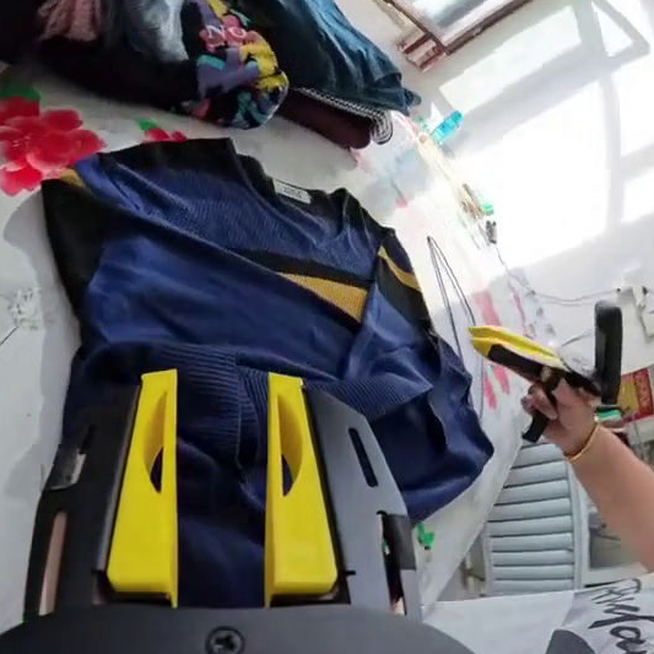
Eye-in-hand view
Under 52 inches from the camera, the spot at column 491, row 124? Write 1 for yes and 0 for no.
0
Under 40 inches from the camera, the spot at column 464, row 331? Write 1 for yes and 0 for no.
1
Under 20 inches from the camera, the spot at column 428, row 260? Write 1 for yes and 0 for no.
0
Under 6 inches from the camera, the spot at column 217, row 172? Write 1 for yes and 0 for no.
0
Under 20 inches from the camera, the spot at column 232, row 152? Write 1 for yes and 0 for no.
1
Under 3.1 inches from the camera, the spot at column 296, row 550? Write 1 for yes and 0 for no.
1
